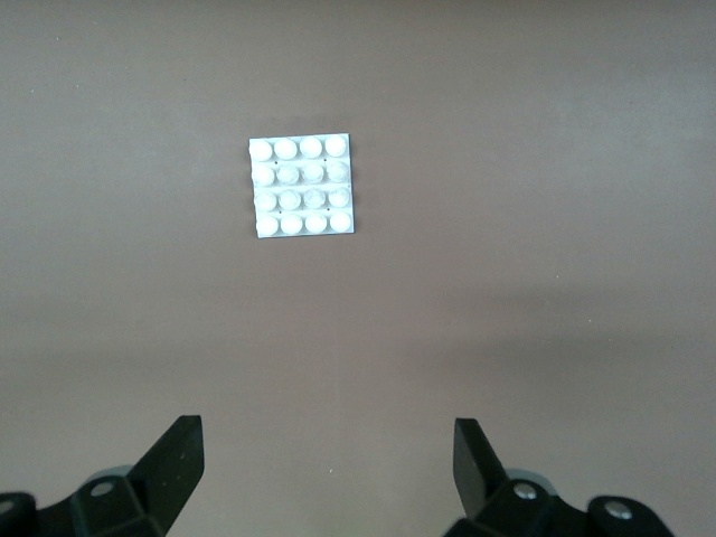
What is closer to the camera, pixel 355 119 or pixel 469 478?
pixel 469 478

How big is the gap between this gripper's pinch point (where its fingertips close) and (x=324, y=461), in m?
0.522

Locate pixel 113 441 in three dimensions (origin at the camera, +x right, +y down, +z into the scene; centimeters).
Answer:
(-36.3, 25.1, 62.9)

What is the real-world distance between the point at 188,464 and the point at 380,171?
0.476 metres

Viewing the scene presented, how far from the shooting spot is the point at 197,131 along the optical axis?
0.558 m

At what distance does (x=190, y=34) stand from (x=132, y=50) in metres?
0.077

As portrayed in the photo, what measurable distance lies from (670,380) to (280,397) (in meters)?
0.559

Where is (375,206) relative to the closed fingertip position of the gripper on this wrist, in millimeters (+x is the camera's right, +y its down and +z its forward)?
(30, -144, 410)

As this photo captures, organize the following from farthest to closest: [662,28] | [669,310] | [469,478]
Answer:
[669,310] → [662,28] → [469,478]

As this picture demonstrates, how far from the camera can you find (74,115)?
1.818 feet

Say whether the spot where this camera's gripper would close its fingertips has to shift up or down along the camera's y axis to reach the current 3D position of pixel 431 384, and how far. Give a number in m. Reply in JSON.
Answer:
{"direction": "down", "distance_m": 0.102}

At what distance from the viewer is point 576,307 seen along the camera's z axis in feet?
1.955

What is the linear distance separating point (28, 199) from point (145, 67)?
238 mm

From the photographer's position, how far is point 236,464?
0.635 meters

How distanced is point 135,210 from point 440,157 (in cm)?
40.9

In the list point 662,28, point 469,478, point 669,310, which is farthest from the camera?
point 669,310

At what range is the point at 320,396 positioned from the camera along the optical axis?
61.8cm

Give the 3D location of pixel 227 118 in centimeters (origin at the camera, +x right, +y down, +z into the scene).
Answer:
(-17.1, -19.6, 55.5)

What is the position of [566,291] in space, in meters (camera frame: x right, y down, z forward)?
(0.283, 0.029, 0.592)

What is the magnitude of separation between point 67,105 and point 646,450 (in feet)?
3.059

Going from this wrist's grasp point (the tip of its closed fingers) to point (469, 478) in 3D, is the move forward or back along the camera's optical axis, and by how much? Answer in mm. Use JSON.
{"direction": "back", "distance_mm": 36}

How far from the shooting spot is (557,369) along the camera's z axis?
611 mm

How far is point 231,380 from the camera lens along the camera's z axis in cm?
61.4

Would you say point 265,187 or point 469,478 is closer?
point 469,478

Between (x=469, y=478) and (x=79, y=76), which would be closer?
(x=469, y=478)

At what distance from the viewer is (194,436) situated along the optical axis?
0.142 m

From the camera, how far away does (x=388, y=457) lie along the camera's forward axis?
2.078ft
